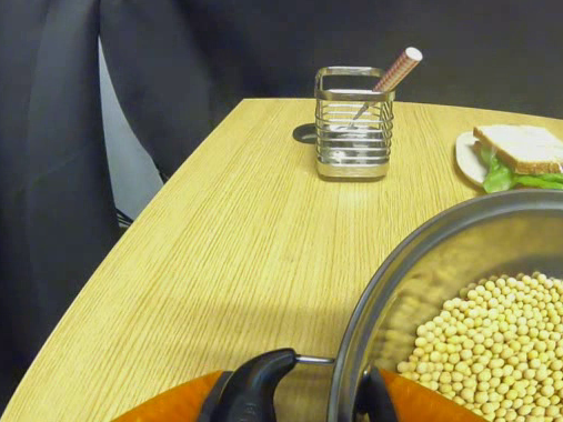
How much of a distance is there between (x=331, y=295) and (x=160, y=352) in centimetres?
11.6

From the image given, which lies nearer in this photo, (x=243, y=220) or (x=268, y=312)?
(x=268, y=312)

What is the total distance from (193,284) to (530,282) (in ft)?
0.75

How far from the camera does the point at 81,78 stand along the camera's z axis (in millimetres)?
503

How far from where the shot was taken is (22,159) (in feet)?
1.47

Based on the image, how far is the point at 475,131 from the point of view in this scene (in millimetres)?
346

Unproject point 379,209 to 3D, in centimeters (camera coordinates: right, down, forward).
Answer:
(8.4, -0.1, 29.6)

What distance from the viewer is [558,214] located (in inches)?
6.74

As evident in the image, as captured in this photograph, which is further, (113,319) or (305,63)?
(305,63)

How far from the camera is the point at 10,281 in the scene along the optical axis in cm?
45.6

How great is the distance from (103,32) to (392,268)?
0.66 meters

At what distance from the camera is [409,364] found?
0.16 metres

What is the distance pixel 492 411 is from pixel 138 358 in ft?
0.65

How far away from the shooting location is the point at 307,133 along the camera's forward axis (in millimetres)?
435

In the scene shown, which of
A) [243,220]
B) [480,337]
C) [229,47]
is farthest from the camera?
[229,47]

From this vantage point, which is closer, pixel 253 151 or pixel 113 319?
pixel 113 319

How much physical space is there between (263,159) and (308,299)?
21.3 centimetres

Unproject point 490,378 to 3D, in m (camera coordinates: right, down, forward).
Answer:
(0.106, 0.099, 0.141)

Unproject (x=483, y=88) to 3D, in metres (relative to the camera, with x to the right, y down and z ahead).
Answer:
(0.348, -0.241, 0.508)

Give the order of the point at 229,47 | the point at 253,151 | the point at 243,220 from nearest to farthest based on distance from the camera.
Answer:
1. the point at 243,220
2. the point at 253,151
3. the point at 229,47

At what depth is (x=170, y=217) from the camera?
1.017ft

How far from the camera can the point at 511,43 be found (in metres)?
0.43

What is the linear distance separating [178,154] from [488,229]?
643mm
